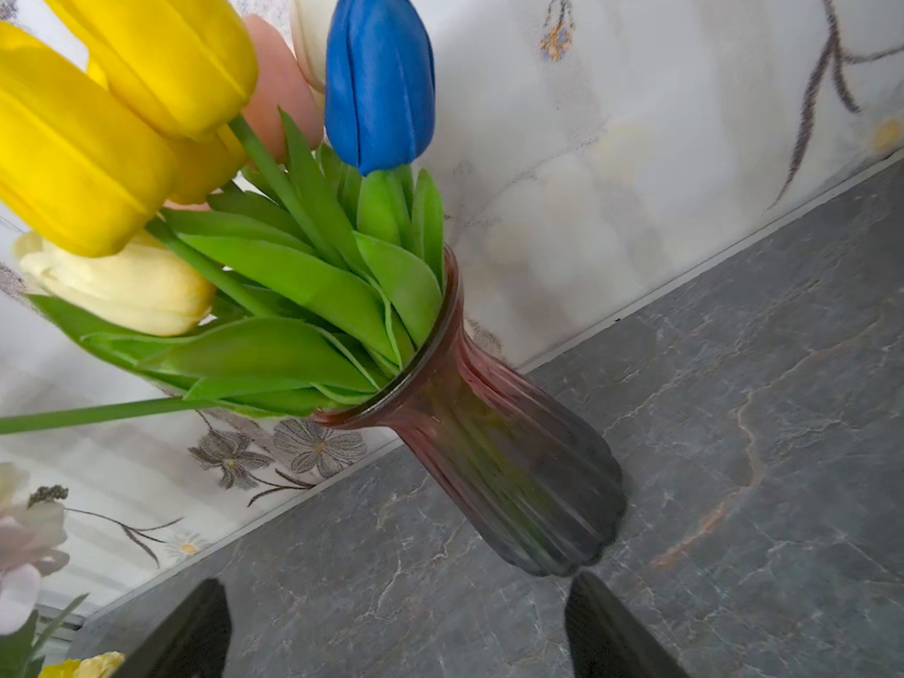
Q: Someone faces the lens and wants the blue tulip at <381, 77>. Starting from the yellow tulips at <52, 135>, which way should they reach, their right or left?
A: Left
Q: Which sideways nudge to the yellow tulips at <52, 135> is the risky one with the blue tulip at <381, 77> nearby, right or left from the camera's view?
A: Right
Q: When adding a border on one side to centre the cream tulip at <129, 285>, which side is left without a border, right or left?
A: Right
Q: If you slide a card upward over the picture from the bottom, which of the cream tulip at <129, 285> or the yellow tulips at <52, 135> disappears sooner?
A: The cream tulip
